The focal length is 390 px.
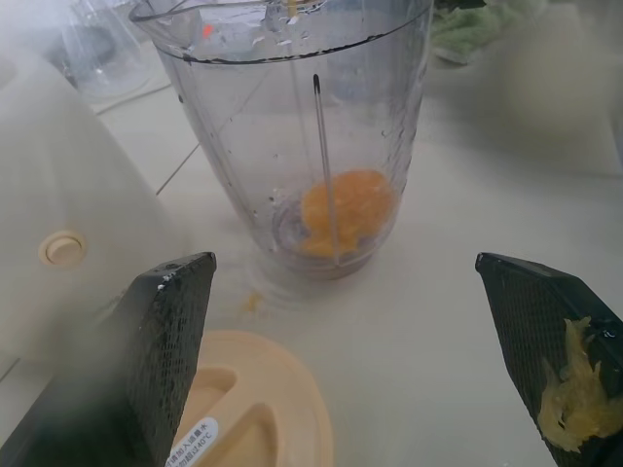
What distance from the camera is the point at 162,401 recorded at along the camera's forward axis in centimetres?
6.6

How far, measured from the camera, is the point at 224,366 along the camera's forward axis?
0.20 metres

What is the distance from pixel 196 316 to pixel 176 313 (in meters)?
0.01

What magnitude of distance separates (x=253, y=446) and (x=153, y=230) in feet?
0.51

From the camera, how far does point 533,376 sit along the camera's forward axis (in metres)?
0.07

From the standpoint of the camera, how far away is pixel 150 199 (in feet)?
0.85

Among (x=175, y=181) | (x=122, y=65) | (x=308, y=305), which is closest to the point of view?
(x=308, y=305)

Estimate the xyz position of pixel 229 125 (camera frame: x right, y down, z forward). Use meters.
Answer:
(-0.034, -0.049, 0.167)

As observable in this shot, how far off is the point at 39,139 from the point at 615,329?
237 millimetres

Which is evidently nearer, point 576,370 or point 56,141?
point 576,370

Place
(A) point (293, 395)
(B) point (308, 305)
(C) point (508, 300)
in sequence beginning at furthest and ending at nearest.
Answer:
(B) point (308, 305), (A) point (293, 395), (C) point (508, 300)

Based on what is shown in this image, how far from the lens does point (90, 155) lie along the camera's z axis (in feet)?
0.71

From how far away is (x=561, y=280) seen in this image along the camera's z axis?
72 mm

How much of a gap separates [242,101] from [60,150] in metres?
0.12

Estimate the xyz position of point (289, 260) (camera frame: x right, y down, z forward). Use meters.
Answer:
(-0.012, 0.015, 0.249)

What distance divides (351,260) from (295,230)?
50 mm

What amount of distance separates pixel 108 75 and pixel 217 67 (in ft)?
1.59

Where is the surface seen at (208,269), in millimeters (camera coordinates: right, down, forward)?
(-25, 9, 98)

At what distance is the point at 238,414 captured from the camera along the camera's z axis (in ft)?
0.56

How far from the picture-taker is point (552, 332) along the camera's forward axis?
0.07 metres

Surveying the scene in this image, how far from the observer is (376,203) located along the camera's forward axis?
0.23 meters

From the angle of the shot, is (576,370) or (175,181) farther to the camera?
(175,181)
